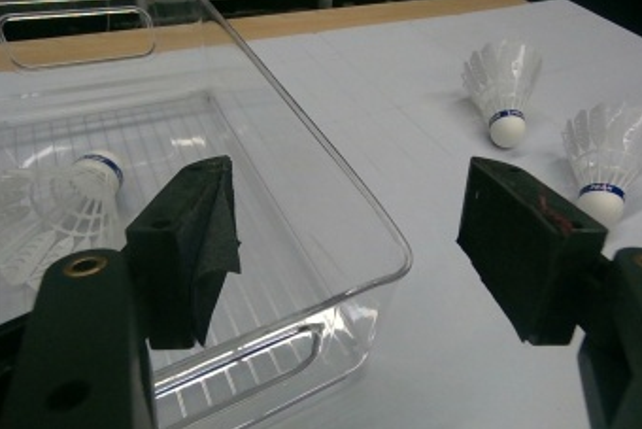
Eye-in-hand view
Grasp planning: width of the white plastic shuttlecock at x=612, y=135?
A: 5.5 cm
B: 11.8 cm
A
